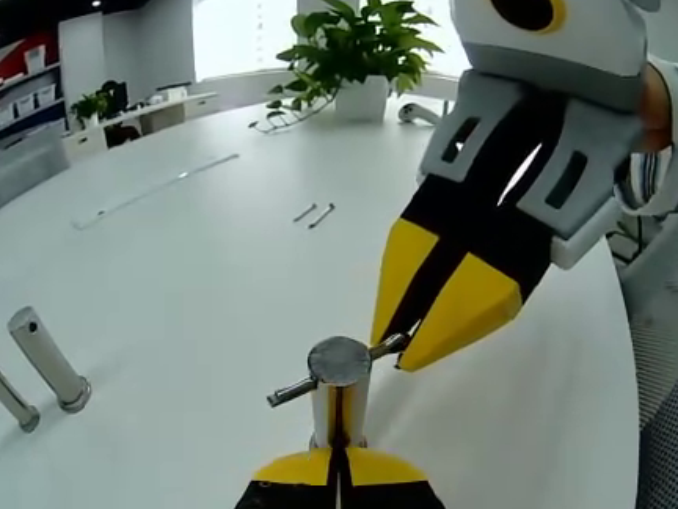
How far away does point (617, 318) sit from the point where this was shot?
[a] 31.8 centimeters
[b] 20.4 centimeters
b

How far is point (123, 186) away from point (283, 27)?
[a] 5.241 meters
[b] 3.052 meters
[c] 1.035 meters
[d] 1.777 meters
b

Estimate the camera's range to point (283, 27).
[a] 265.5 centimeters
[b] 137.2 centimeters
a

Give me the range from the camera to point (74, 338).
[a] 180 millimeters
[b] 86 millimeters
a

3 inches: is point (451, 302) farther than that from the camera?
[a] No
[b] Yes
b

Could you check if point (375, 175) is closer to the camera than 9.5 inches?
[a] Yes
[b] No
b

